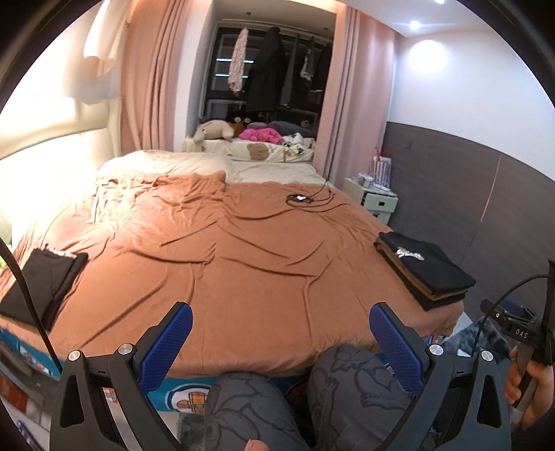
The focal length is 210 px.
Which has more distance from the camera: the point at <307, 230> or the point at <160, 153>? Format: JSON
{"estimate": "point at <160, 153>"}
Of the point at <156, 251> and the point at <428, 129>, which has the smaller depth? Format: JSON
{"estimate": "point at <156, 251>"}
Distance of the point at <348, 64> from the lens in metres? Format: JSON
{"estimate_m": 1.37}
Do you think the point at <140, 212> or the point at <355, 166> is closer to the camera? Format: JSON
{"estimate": "point at <140, 212>"}
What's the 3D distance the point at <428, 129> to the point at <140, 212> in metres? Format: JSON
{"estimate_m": 2.16}
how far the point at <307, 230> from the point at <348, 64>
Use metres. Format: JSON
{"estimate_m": 1.72}
